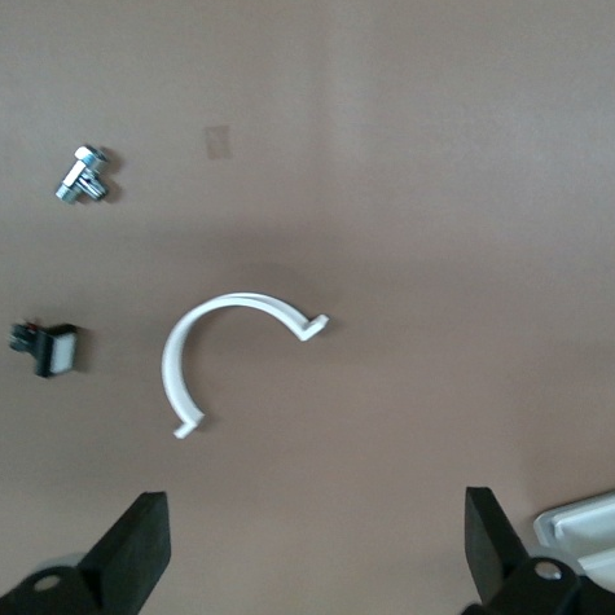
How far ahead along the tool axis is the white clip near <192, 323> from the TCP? 337 millimeters
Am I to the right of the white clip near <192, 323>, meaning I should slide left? yes
